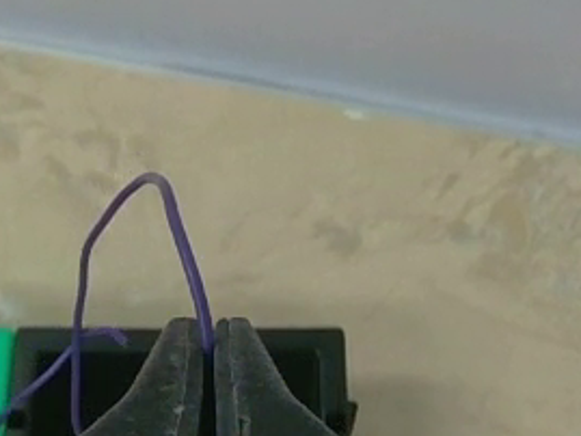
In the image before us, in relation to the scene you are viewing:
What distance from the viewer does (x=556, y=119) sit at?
46.5 cm

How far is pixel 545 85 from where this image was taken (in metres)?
0.442

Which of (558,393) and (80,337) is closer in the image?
(80,337)

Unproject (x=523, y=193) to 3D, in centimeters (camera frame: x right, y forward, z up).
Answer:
(10.9, 45.3, 1.1)

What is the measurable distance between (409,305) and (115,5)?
0.204m

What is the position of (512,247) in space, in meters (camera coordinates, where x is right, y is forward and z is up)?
(0.101, 0.440, -0.014)

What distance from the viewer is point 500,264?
43.6cm

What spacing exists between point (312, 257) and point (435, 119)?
96 millimetres

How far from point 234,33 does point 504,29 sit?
0.128 m

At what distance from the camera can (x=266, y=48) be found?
46.6 centimetres

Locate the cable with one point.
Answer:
(180, 234)

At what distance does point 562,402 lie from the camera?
408mm

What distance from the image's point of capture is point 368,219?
447 mm

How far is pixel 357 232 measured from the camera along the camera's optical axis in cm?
44.4

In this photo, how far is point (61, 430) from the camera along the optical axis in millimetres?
341

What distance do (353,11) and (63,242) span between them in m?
0.172

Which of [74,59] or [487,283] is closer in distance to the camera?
[487,283]

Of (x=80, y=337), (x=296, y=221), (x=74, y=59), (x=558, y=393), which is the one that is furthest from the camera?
(x=74, y=59)
